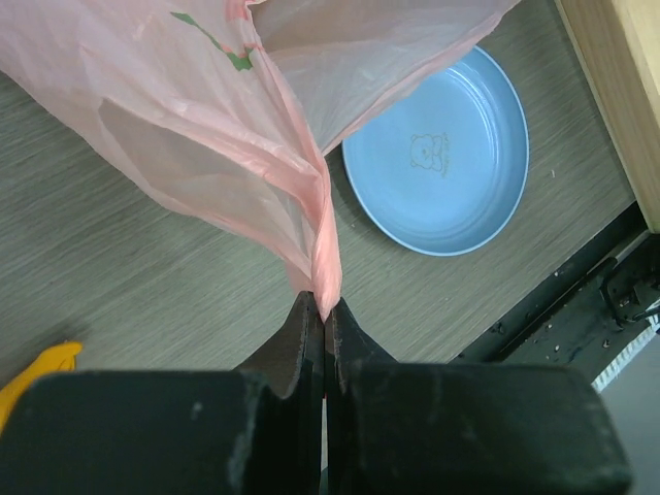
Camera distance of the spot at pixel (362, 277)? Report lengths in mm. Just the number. 367
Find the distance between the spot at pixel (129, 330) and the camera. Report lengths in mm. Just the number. 300
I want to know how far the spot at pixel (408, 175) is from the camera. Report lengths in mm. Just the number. 375
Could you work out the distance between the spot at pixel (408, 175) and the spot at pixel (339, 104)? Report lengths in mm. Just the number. 164
